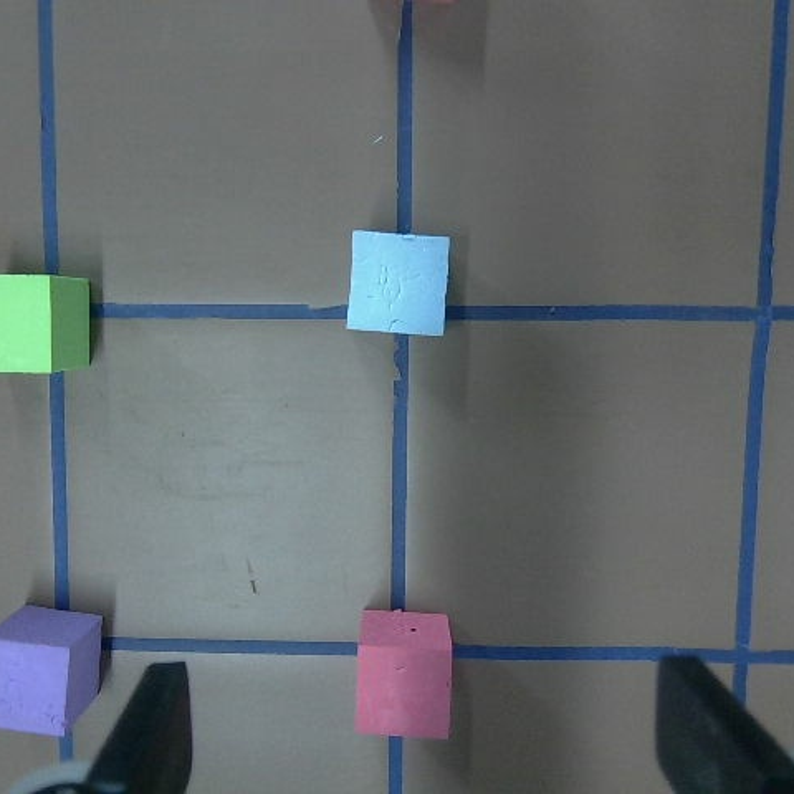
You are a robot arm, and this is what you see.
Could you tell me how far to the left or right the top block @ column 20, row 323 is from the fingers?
22.2 centimetres left.
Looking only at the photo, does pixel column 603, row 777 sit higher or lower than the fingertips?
In the photo, pixel column 603, row 777 appears lower than the fingertips.
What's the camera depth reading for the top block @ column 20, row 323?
I'd estimate 47.0 centimetres.
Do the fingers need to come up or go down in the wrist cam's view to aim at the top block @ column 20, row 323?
Nudge it up.
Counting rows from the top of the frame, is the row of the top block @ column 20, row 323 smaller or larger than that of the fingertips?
The row number is smaller for the top block @ column 20, row 323.
